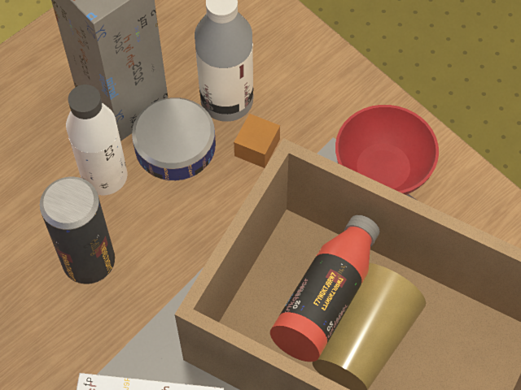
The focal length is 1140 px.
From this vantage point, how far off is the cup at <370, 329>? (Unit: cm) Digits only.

102.0

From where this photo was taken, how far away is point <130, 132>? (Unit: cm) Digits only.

119.9

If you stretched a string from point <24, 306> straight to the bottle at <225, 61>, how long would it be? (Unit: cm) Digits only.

31.1

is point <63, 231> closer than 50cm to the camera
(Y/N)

N

